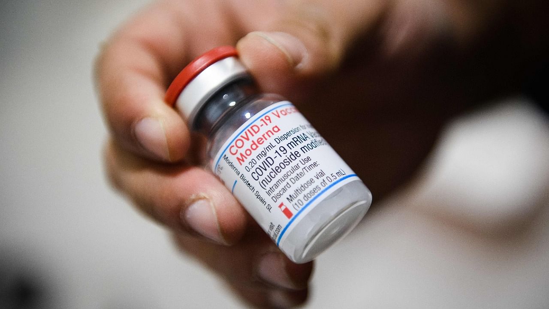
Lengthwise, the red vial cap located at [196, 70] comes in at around 0.7 in.
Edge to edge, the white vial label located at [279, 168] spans 0.9 in.
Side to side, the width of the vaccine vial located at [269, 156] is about 0.9 in.
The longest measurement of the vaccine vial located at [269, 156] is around 1.9 in.
